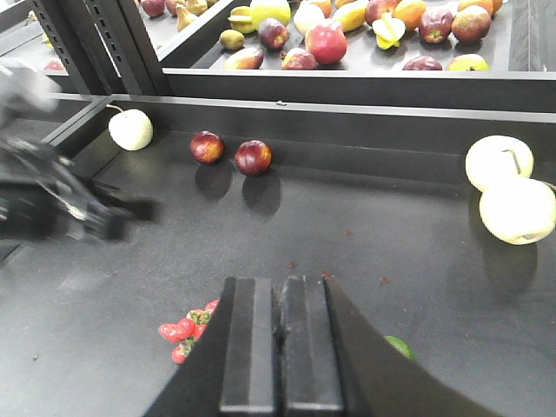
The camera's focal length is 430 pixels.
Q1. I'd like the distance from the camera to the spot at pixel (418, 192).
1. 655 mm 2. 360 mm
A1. 1. 655 mm

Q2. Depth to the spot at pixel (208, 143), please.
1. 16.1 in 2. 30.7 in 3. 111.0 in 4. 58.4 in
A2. 2. 30.7 in

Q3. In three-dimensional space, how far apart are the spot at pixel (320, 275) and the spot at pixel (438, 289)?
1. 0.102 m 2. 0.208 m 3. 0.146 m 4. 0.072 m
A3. 3. 0.146 m

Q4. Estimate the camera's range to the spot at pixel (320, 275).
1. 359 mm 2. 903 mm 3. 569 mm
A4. 3. 569 mm

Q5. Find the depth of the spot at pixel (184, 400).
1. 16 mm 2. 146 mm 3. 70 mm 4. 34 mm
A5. 3. 70 mm

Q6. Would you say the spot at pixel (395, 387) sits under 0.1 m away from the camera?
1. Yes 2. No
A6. 1. Yes

